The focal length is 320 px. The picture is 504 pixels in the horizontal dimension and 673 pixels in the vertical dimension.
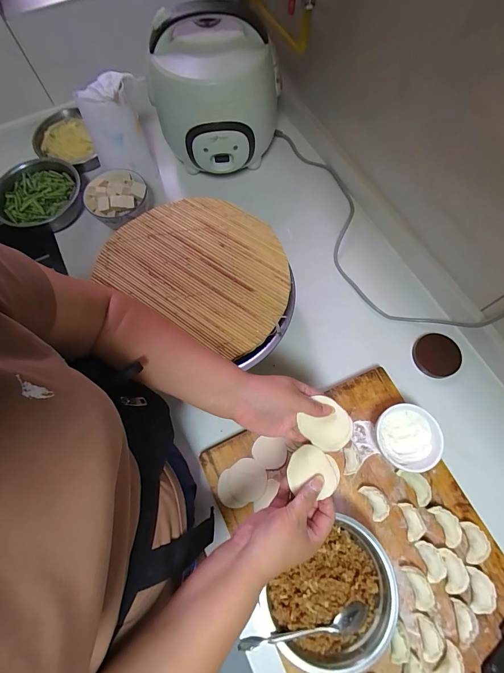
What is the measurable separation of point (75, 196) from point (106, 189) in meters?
0.108

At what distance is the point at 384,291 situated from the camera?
65.8cm

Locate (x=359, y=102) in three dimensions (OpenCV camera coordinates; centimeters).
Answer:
(24.6, -53.5, 73.4)

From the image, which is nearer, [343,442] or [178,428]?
[343,442]

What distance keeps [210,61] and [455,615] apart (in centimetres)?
93.6

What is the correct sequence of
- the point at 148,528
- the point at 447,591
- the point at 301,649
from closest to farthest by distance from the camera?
the point at 148,528, the point at 301,649, the point at 447,591

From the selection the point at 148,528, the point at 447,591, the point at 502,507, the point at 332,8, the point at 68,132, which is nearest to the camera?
the point at 148,528

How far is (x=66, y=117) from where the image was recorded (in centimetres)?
75.9

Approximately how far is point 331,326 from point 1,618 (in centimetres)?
57.2

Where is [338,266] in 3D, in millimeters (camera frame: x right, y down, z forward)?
(183, -149, 680)

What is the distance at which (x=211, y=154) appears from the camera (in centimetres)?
66.1

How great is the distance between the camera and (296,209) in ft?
2.473

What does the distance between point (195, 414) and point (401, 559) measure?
1.284ft

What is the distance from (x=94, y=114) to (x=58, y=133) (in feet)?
0.848

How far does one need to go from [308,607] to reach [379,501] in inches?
6.80

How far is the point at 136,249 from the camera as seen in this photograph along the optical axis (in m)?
0.580

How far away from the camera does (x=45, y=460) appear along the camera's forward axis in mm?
213

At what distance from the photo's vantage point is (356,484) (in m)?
0.513

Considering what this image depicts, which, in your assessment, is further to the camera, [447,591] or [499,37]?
[499,37]

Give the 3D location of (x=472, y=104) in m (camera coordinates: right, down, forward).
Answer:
(0.537, -0.564, 0.779)

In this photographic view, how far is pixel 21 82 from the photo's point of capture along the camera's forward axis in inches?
28.01

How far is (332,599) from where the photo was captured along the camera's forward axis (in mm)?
411

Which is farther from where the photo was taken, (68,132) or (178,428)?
(68,132)
